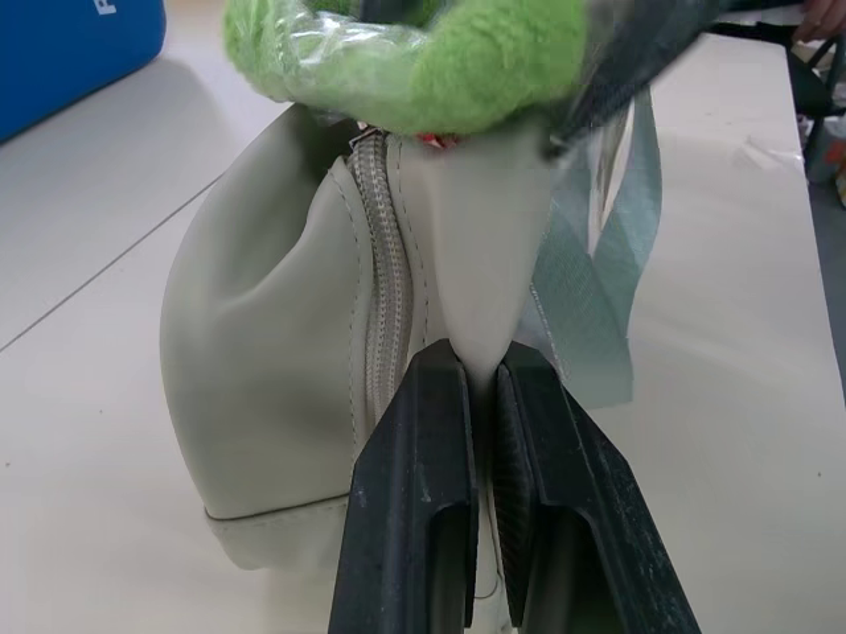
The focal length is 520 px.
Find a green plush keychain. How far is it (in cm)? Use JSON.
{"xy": [492, 58], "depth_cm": 7.2}
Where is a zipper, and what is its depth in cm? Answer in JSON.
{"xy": [389, 322], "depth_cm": 10.4}
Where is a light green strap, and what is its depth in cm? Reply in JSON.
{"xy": [595, 297], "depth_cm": 12.1}
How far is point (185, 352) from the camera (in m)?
0.107
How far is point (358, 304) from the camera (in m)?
0.104
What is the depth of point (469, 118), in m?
0.077
